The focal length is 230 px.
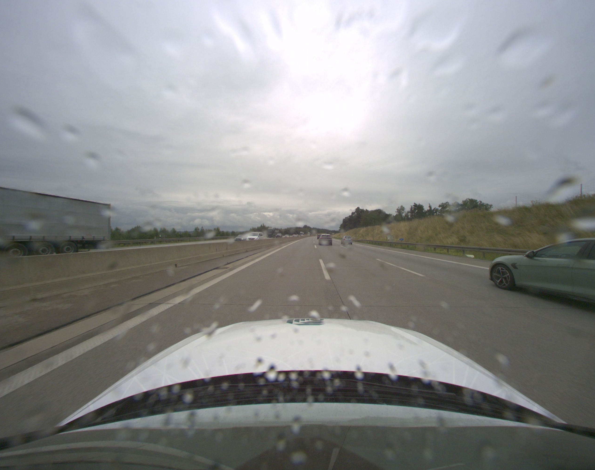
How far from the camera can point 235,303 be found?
5.13 metres

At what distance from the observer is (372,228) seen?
71.3 meters

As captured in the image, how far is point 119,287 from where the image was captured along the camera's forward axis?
21.2ft

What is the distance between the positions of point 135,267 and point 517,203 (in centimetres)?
2961

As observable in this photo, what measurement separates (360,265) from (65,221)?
18718mm

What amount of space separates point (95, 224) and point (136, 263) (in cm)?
1288

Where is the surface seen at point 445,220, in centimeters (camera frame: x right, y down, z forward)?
(2041, -197, 3085)

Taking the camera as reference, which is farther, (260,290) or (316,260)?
(316,260)

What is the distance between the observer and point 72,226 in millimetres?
15478

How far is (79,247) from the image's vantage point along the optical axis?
1594 cm

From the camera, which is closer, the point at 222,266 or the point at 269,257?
the point at 222,266

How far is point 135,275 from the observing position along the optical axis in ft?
26.1

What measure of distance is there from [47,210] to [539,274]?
74.7 ft

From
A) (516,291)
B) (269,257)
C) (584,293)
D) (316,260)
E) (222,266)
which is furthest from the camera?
(269,257)

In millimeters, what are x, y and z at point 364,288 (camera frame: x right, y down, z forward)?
(1854, 1463, 6206)

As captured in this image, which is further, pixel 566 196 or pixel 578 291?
pixel 566 196

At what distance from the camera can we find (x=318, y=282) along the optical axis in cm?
708

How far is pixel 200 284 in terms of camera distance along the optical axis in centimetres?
689

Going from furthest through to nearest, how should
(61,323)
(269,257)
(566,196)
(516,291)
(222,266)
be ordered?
1. (566,196)
2. (269,257)
3. (222,266)
4. (516,291)
5. (61,323)

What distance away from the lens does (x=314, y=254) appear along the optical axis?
16901 mm

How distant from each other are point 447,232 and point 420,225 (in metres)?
10.1

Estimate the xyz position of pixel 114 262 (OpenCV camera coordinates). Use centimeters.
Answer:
(-578, 85, 731)

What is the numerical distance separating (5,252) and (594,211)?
34.0 metres
